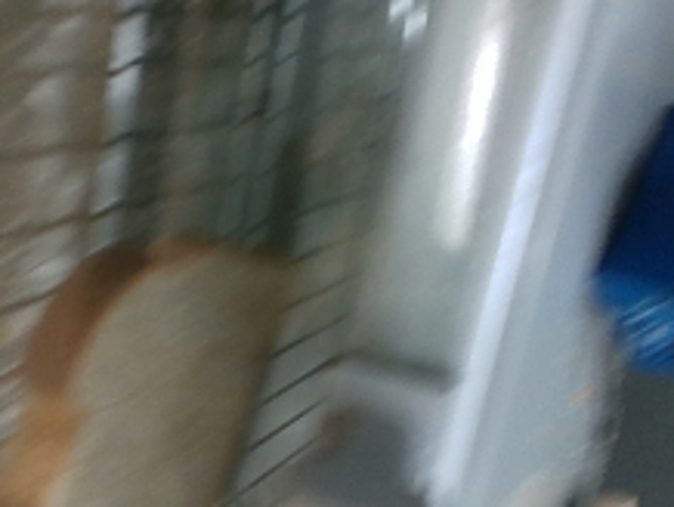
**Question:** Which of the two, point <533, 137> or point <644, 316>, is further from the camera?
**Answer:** point <644, 316>

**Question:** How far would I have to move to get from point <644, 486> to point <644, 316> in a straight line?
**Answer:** 12.5 inches

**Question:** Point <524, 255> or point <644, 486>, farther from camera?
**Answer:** point <644, 486>

